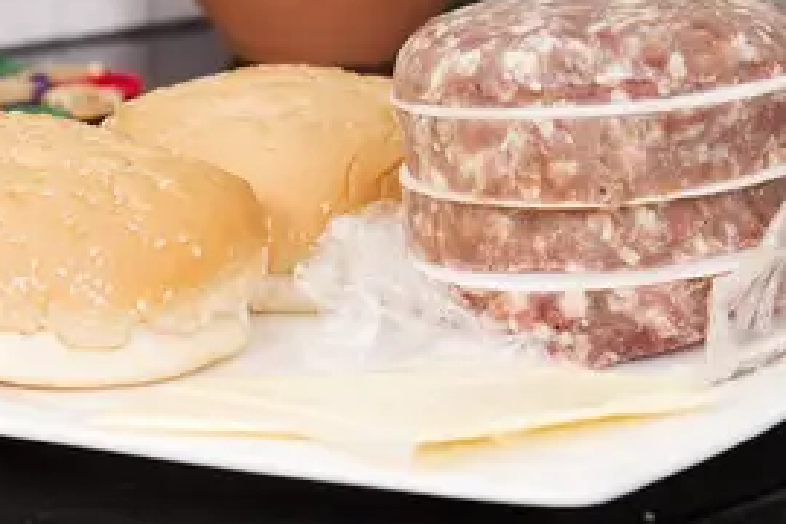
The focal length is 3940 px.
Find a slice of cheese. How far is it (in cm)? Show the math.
Location: (403, 409)
Edge pixels: (94, 420), (705, 397)
Span in pixels = √((705 - 94)² + (420 - 397)²) = 611 px
Physical span ≈ 14.1 cm
Distance = focal length · physical span / span in pixels = 3940 · 14.1 / 611 = 90.9 cm
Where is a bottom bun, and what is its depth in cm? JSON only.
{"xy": [53, 353], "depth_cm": 94.2}
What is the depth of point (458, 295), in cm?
96.6
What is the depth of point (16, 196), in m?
0.965
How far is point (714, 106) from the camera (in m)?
0.938
